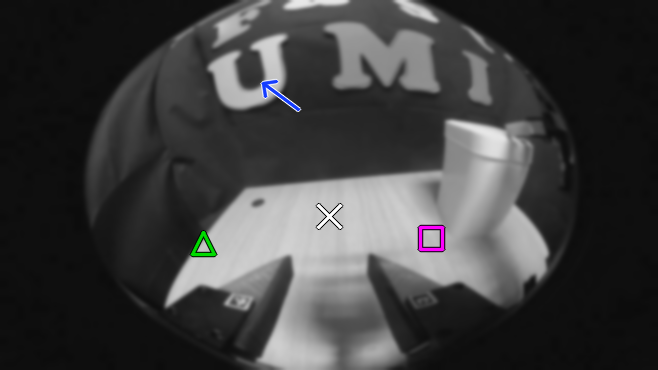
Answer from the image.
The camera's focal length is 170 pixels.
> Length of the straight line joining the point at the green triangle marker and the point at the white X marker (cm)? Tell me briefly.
About 43.2 centimeters, straight-line.
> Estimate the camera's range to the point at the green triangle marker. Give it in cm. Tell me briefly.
That's 39.6 centimeters.
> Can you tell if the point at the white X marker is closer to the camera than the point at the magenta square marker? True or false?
false
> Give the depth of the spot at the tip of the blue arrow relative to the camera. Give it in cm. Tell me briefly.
Its depth is about 39.0 centimeters.
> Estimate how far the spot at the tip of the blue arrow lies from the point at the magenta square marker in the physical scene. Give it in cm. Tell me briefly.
Roughly 70.2 centimeters.
